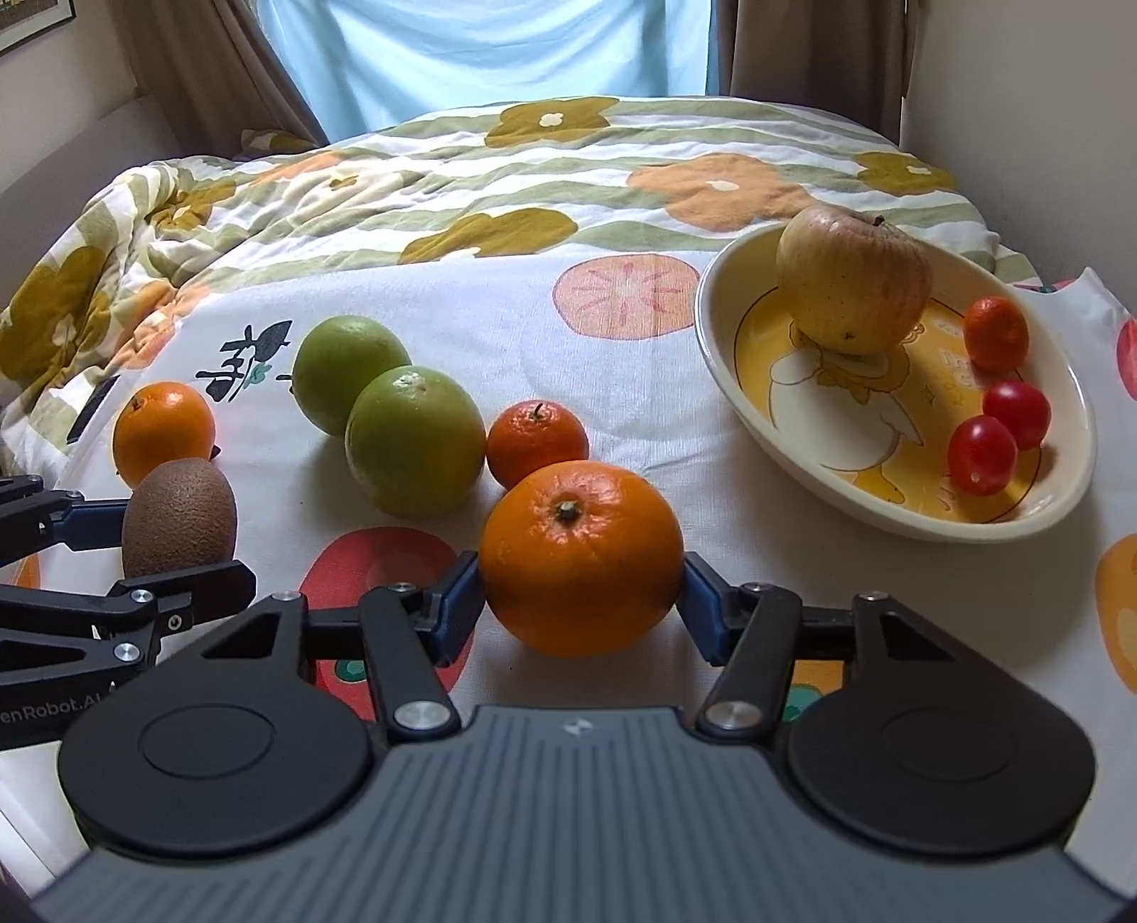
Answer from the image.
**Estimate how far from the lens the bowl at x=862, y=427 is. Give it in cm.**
19.7 cm

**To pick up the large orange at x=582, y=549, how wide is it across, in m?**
0.049 m

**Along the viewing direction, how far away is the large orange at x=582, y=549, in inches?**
4.5 in

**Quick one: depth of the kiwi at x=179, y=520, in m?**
0.136 m

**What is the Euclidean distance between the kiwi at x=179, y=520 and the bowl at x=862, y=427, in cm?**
25.7 cm

